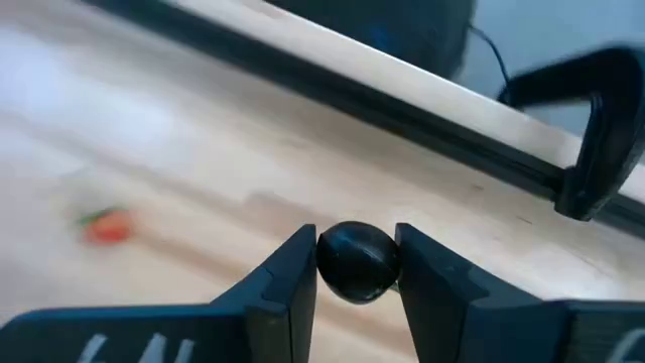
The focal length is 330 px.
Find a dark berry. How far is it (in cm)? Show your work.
Position in the image: (355, 263)
Edge pixels: (333, 226), (383, 294)
Size in the image = √((383 − 333)² + (294 − 226)²) = 84 px
True size ≈ 2.5 cm
Distance from the camera = focal length × true size / size in the image = 330 × 2.5 / 84 = 9.8 cm
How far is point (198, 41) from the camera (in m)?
0.21
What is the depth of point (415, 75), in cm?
22.1
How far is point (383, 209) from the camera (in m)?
0.23
